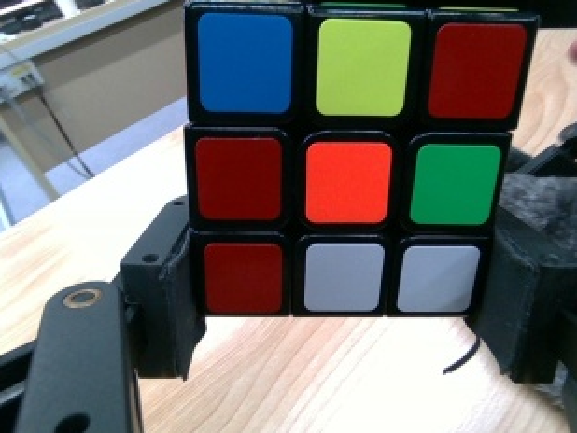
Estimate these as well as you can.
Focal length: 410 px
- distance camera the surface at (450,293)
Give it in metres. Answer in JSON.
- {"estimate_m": 0.086}
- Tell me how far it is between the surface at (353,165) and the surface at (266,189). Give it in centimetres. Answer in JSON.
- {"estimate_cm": 1.7}
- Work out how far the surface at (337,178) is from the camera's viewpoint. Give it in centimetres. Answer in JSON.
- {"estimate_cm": 7.8}
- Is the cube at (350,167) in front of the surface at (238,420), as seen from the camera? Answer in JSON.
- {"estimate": true}
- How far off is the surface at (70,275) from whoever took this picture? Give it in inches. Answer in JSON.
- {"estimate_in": 12.6}
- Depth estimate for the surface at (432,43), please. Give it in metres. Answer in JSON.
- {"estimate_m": 0.069}
